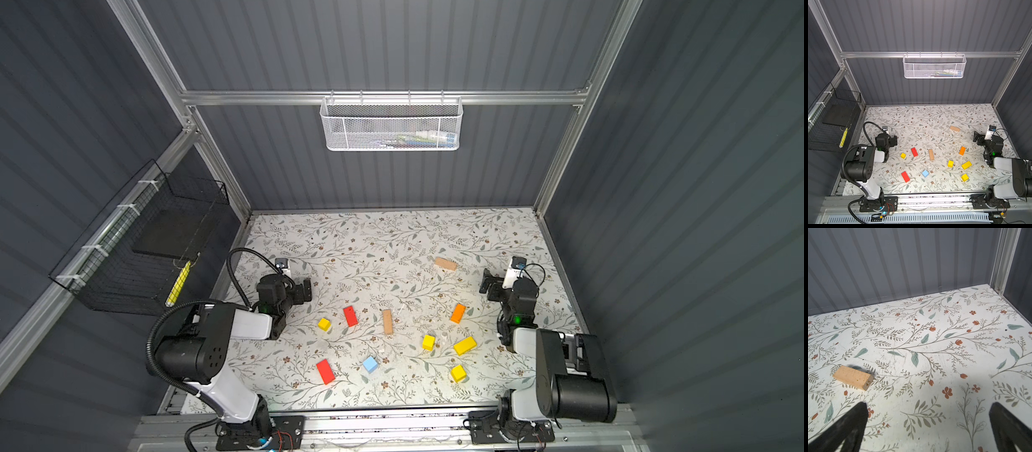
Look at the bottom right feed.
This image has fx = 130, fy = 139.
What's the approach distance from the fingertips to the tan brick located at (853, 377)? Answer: Approx. 114 millimetres.
